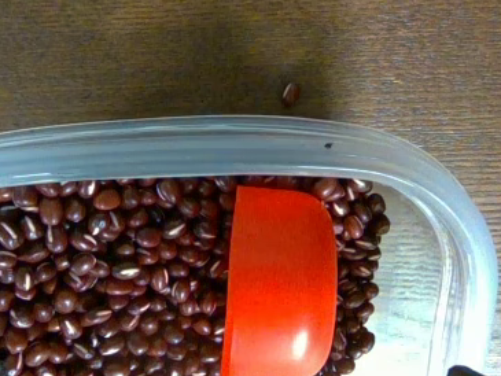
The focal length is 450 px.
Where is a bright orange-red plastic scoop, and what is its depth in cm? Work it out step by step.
Position in the image: (283, 250)
Opposite edges: (226, 327), (331, 337)
Span in the image = √((331 − 226)² + (337 − 327)²) = 105 px
Real span ≈ 2.8 cm
Depth = focal length × real span / span in the image = 450 × 2.8 / 105 = 12.0 cm
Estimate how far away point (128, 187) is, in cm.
12.4
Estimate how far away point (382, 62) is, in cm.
15.7
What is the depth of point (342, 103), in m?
0.162
